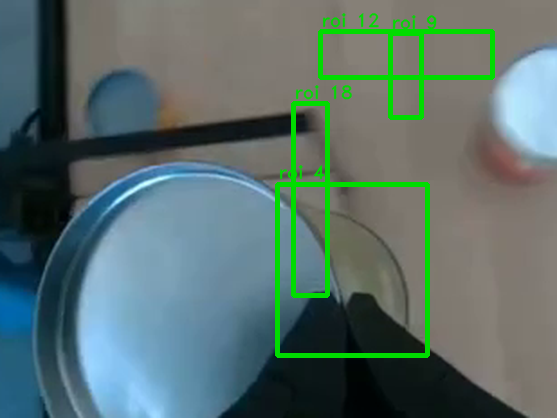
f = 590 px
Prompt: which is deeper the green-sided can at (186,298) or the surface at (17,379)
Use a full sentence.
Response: Out of the green-sided can at (186,298) and the surface at (17,379), the one further from the camera is the surface at (17,379).

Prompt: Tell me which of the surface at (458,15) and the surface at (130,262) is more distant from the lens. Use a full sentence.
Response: Ranking the surface at (458,15) and the surface at (130,262) by depth, the farther comes out as the surface at (458,15).

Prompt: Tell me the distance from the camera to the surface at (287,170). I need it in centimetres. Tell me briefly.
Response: The surface at (287,170) is at a depth of 45.0 centimeters.

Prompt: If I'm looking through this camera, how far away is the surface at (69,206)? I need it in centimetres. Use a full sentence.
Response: The surface at (69,206) lies at roughly 48.2 centimeters from the camera.

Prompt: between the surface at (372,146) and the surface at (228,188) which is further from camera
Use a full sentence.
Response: Ranking the surface at (372,146) and the surface at (228,188) by depth, the farther comes out as the surface at (372,146).

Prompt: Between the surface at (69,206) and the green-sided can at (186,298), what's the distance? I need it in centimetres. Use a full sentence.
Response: distance from the surface at (69,206) to the green-sided can at (186,298) is roughly 38.1 centimeters

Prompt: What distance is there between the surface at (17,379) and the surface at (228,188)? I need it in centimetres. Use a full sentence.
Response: The surface at (228,188) lies at a distance from the surface at (17,379) of about 142.3 centimeters.

